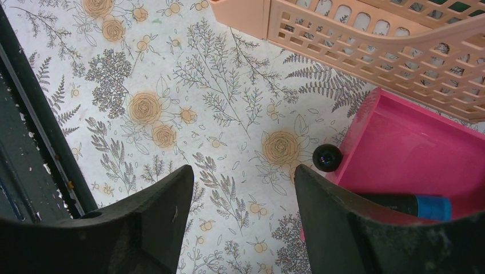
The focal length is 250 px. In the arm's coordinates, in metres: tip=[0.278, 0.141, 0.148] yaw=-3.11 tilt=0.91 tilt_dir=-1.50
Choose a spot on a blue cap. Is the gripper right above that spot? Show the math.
Blue cap: pixel (433, 205)
Where the gripper would land: (252, 158)
Error right in the picture ≈ 0.189 m
Error up in the picture ≈ -0.049 m
Picture right, in the arm's axes = (cos(yaw), sin(yaw)) = (cos(-3.11), sin(-3.11)) = (-1.000, -0.032)
Picture up, in the arm's axes = (-sin(yaw), cos(yaw)) = (0.032, -1.000)
Move = error right × picture right + error up × picture up = 0.189 × (-1.000, -0.032) + (-0.049) × (0.032, -1.000) = (-0.191, 0.043) m
Goal = tip + move = (0.278, 0.141) + (-0.191, 0.043) = (0.087, 0.184) m
Distance to move = √((-0.191)² + 0.043²) = 0.196 m
Lined up (within 0.02 m)? 0.196 ≥ 0.02, so no
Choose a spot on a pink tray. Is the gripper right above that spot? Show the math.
Pink tray: pixel (414, 154)
Where the gripper would land: (252, 158)
Error right in the picture ≈ 0.183 m
Error up in the picture ≈ 0.004 m
Picture right, in the arm's axes = (cos(yaw), sin(yaw)) = (cos(-3.11), sin(-3.11)) = (-1.000, -0.032)
Picture up, in the arm's axes = (-sin(yaw), cos(yaw)) = (0.032, -1.000)
Move = error right × picture right + error up × picture up = 0.183 × (-1.000, -0.032) + 0.004 × (0.032, -1.000) = (-0.183, -0.010) m
Goal = tip + move = (0.278, 0.141) + (-0.183, -0.010) = (0.095, 0.131) m
Distance to move = √((-0.183)² + (-0.010)²) = 0.183 m
Lined up (within 0.02 m)? 0.183 ≥ 0.02, so no
